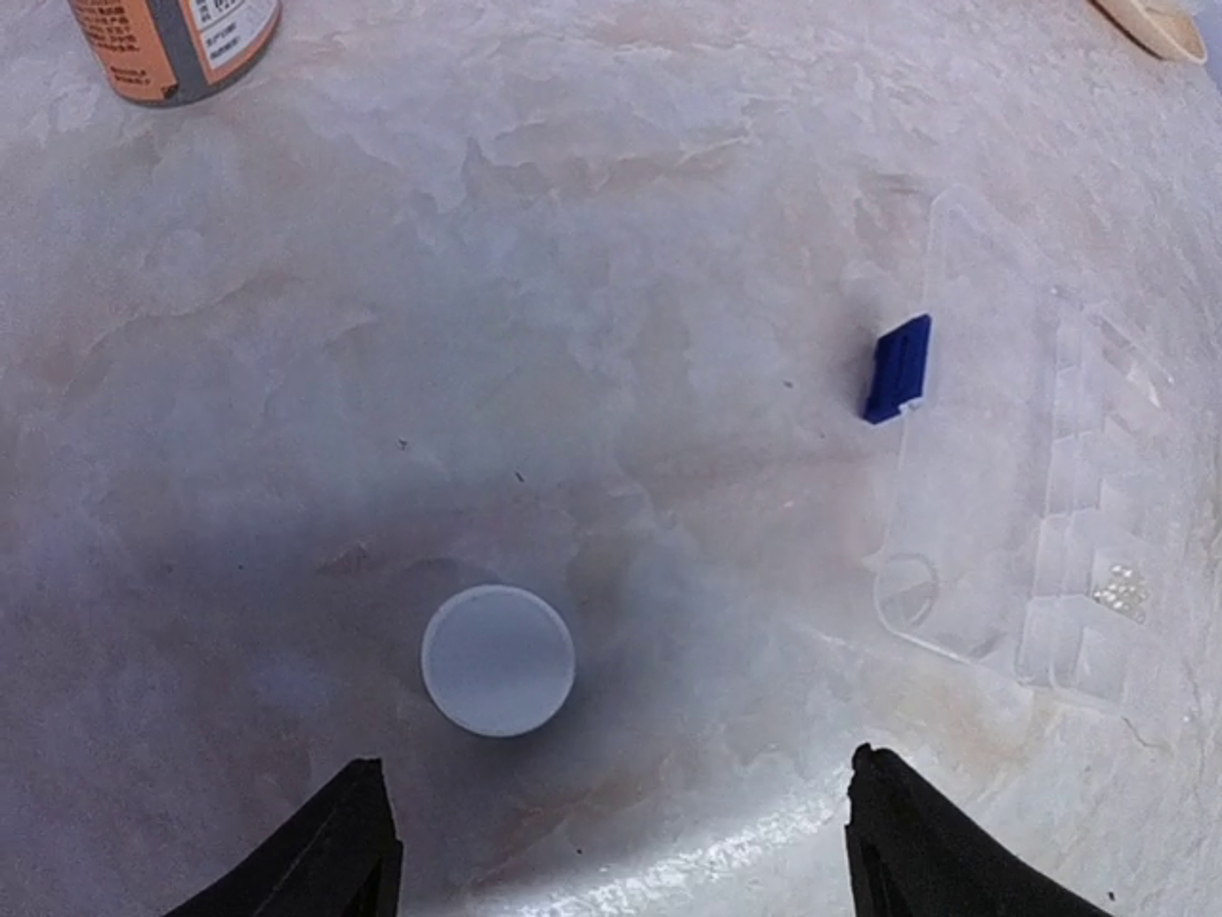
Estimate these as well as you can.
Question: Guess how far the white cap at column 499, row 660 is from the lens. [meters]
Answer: 0.118 m

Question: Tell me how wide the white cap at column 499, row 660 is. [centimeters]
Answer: 2.8 cm

